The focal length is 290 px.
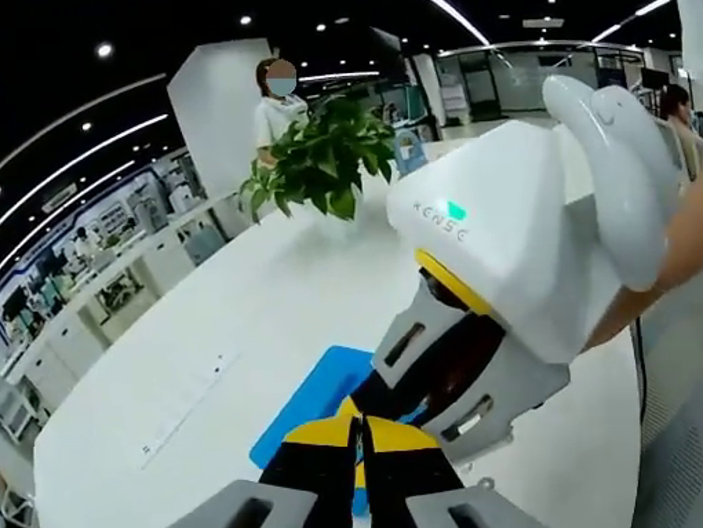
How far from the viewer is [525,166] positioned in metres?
0.060

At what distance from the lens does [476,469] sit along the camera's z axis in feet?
0.660

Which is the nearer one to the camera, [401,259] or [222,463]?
[222,463]

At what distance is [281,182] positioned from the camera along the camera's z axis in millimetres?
621

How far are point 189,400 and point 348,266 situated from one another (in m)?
0.404

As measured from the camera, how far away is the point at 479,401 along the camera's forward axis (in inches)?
4.05

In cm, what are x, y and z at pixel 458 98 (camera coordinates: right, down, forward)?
(195.5, -309.9, 448.5)

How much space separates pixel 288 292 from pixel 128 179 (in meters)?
5.217

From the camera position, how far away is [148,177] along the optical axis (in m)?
4.061

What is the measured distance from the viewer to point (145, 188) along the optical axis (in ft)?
13.326

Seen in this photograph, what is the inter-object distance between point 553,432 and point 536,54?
599.9cm

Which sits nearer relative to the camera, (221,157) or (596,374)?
(596,374)

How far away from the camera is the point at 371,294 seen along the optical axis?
1.621 feet

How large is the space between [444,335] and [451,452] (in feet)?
0.181

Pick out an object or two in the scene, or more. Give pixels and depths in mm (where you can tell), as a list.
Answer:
- person (277, 105)
- green plant (320, 159): 557 mm

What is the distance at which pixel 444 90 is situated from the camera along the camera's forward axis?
14.809ft

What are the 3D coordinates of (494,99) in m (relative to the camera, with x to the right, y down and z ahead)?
(2.607, -3.072, 4.261)
